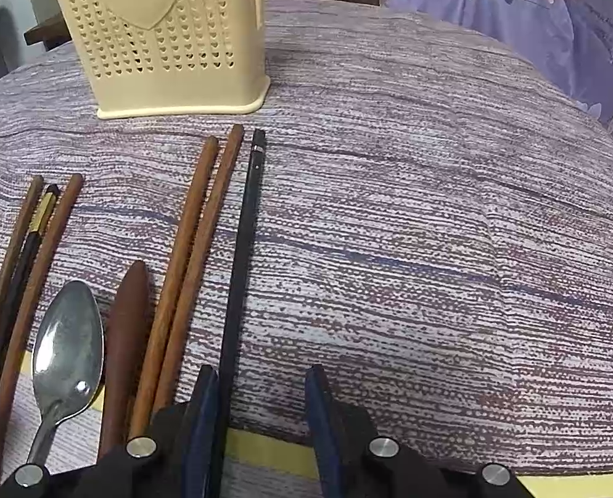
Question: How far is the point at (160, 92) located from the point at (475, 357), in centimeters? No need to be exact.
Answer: My estimate is 25 centimeters.

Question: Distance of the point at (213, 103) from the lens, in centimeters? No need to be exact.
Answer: Around 25 centimeters.

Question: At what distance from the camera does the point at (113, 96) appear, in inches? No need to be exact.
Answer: The depth is 10 inches.

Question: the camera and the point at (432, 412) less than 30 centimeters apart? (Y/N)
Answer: Y

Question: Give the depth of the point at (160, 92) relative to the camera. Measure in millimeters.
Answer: Around 241 millimeters.

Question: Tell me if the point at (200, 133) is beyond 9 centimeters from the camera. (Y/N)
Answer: Y

